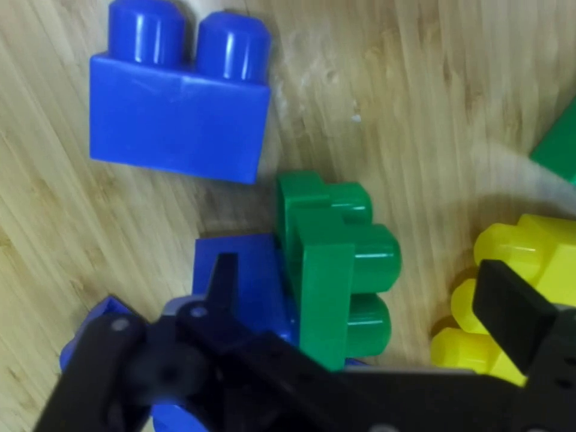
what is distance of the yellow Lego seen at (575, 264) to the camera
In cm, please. 19.2cm.
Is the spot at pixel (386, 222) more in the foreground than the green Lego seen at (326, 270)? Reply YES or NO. NO.
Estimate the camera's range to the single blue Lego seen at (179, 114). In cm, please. 15.5cm.
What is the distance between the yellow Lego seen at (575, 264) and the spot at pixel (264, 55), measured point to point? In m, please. 0.158m.
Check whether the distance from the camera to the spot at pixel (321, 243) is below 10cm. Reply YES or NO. NO.
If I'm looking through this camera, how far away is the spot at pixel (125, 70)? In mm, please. 150mm.
